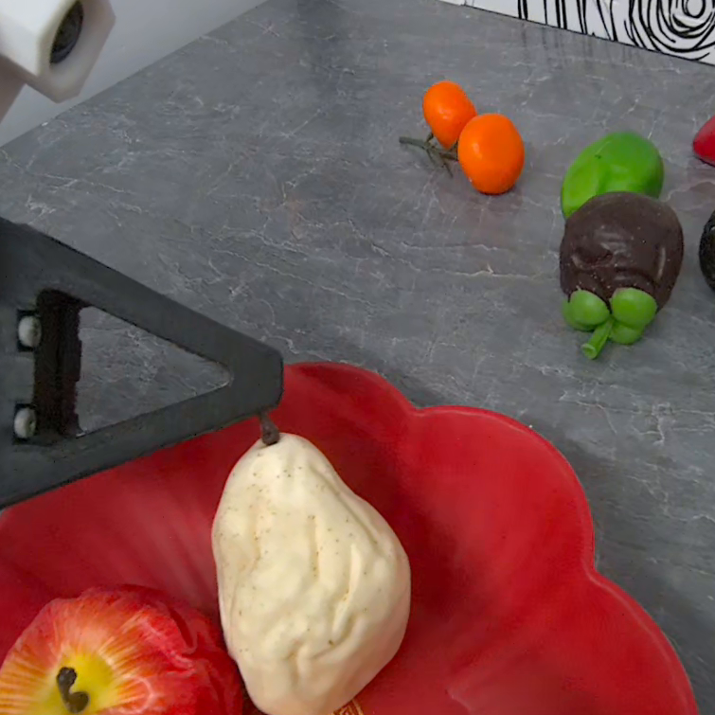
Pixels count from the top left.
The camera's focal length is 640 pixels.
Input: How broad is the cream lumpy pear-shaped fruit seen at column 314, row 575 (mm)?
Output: roughly 57 millimetres
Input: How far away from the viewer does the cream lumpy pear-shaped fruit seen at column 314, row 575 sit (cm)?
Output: roughly 18.8 centimetres
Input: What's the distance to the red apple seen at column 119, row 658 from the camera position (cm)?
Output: roughly 17.9 centimetres
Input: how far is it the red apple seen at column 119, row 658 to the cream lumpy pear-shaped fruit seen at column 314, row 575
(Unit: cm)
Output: roughly 5.7 centimetres
